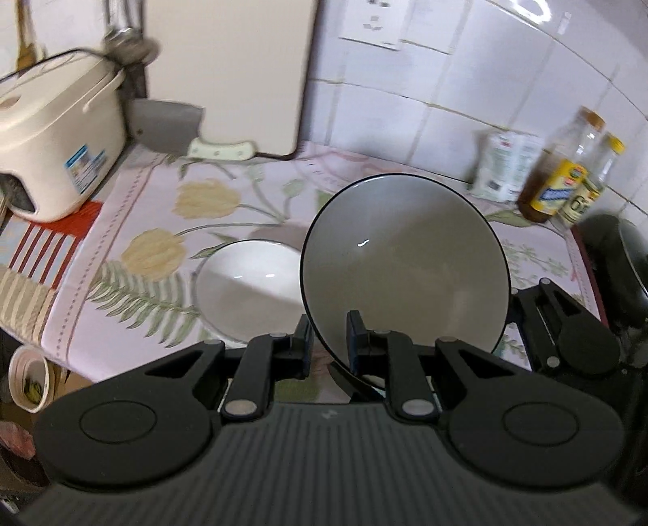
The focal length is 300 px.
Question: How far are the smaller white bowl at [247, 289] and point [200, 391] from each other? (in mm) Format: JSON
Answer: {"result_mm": 257}

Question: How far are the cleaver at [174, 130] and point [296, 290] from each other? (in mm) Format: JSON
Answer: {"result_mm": 344}

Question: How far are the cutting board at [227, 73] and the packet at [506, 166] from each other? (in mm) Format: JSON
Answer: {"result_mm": 479}

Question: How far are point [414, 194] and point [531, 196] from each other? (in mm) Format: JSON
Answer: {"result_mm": 469}

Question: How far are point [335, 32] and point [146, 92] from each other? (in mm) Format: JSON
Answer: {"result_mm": 323}

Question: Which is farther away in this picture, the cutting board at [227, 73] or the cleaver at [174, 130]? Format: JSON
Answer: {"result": "cleaver"}

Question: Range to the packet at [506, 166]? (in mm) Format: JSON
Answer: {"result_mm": 446}

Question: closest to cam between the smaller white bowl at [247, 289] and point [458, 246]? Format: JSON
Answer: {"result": "point [458, 246]"}

